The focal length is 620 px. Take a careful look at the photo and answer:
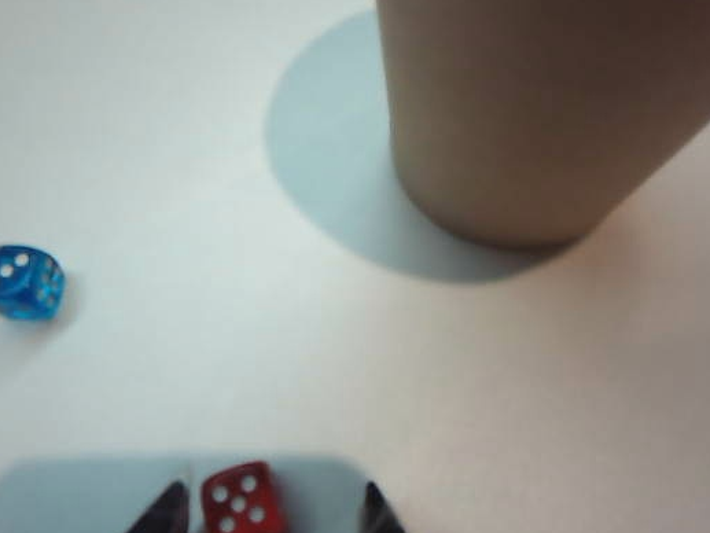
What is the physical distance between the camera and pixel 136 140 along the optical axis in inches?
5.63

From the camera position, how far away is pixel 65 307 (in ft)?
0.416

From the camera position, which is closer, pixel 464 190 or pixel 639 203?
pixel 464 190

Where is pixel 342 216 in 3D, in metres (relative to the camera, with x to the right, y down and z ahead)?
(-0.003, -0.011, 0.135)

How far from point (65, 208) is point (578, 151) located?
0.348 ft

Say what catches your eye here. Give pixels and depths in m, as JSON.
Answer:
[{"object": "red die", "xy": [243, 507], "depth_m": 0.101}]

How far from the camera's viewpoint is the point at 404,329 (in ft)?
0.410

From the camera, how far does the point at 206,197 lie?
5.39 inches

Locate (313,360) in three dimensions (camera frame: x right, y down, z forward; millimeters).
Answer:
(-8, 19, 122)

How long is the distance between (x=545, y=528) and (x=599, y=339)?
0.121ft

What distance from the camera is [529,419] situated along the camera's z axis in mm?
118

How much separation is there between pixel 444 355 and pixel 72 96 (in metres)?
0.107

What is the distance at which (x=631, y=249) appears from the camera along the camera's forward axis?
13.2 centimetres

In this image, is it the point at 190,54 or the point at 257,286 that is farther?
the point at 190,54

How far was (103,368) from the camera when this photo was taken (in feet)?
0.399

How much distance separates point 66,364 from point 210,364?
0.029 meters

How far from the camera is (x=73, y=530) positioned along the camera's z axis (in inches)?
4.33
